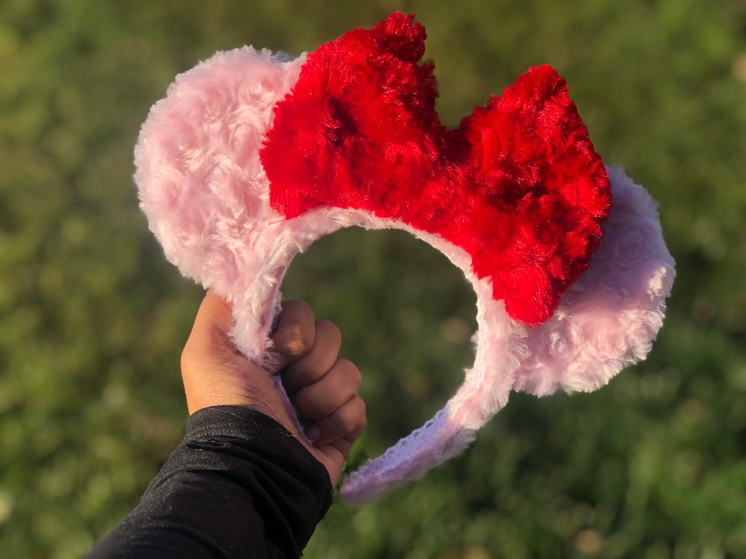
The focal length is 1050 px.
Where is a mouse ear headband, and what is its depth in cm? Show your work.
Location: (426, 184)
Edges: (150, 113), (661, 310)
Apparent size = √((661 − 150)² + (310 − 113)²) = 548 px
Physical size ≈ 25.5 cm
Depth = focal length × physical size / apparent size = 1050 × 25.5 / 548 = 48.9 cm
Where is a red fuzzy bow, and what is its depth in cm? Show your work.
Location: (443, 171)
Edges: (291, 93), (598, 233)
Apparent size = √((598 − 291)² + (233 − 93)²) = 337 px
Physical size ≈ 15.5 cm
Depth = focal length × physical size / apparent size = 1050 × 15.5 / 337 = 48.3 cm
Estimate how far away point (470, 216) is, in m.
0.48
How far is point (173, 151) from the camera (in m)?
0.49
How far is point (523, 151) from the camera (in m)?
0.48
